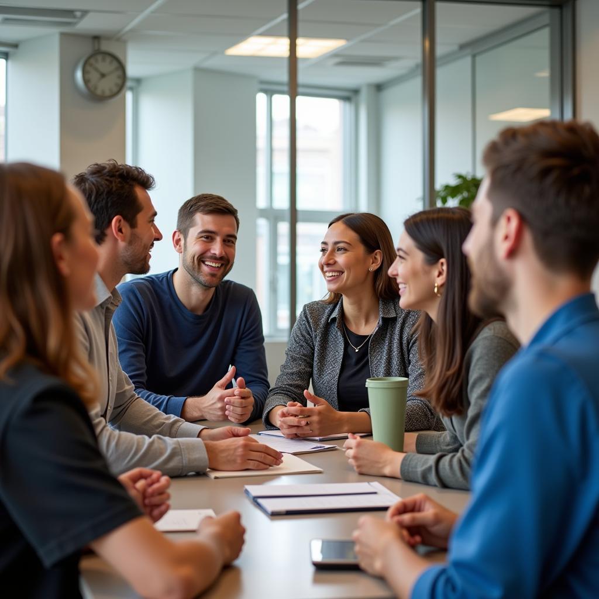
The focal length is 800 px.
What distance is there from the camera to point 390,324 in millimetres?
2643

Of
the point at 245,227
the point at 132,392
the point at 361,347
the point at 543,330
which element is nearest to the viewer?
the point at 543,330

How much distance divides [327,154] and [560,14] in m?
2.84

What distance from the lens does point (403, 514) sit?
1.32 m

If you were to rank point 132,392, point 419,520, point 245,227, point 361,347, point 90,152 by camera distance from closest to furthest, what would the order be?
point 419,520, point 132,392, point 361,347, point 90,152, point 245,227

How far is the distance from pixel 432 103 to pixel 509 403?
442 centimetres

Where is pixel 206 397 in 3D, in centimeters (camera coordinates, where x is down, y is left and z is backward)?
(31, 29, -253)

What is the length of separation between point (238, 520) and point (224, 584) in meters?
0.15

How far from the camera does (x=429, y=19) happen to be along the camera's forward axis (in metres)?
5.04

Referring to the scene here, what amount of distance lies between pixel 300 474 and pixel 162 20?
4098 mm

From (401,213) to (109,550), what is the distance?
6341mm

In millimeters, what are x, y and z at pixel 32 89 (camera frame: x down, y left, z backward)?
(-1440, 1829, -5508)

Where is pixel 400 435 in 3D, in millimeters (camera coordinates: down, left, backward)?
(326, -242, -1927)

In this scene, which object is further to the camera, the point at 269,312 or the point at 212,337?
the point at 269,312

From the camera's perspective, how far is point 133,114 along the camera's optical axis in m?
6.59

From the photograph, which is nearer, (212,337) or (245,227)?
(212,337)

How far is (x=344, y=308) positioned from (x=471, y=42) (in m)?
3.85

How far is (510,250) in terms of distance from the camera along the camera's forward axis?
1012 mm

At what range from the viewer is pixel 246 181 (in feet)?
22.2

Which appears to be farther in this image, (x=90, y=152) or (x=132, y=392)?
(x=90, y=152)

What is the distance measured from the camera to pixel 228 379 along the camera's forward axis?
251 cm

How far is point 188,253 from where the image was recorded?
9.84 ft

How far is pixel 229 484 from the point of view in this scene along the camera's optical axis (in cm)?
171
